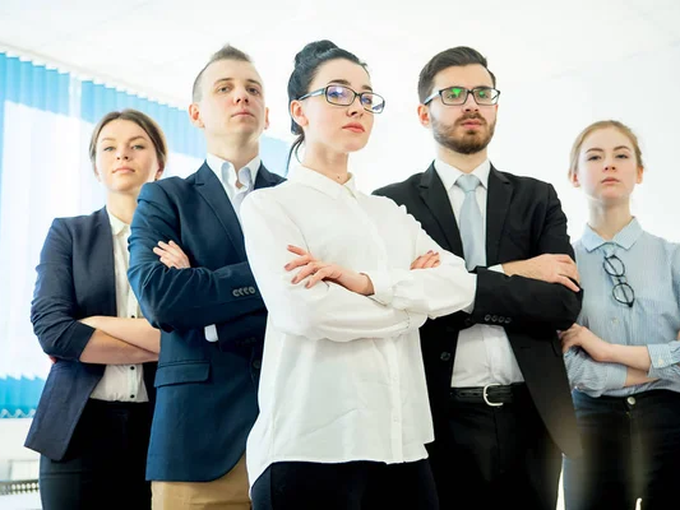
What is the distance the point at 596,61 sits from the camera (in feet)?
20.2

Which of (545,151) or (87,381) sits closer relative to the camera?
(87,381)

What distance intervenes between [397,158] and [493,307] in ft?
19.0

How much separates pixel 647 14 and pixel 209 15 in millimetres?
3063

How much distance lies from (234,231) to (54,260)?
770mm

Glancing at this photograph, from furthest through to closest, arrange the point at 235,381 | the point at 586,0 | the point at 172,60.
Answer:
the point at 172,60, the point at 586,0, the point at 235,381

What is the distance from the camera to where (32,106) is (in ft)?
18.7

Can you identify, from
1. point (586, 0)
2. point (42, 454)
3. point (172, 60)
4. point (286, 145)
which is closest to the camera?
point (42, 454)

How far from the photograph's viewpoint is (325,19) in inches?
220

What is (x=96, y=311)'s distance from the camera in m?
2.44

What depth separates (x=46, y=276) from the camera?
2459 millimetres

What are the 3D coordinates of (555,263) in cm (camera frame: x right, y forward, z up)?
(58, 207, -2)

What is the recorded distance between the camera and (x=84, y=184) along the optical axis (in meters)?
5.91

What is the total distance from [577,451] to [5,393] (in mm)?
4389

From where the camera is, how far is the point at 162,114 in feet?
22.2

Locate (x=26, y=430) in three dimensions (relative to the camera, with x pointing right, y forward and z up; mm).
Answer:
(-2167, 5328, -1211)

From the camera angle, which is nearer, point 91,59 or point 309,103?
point 309,103

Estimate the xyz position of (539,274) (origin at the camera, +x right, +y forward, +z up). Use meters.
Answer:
(0.53, 2.04, -0.05)

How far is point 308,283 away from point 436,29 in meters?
4.51

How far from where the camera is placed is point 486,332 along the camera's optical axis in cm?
204

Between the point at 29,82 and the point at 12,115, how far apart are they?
35cm

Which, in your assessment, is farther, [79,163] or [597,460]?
[79,163]

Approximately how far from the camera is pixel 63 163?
5.82 meters
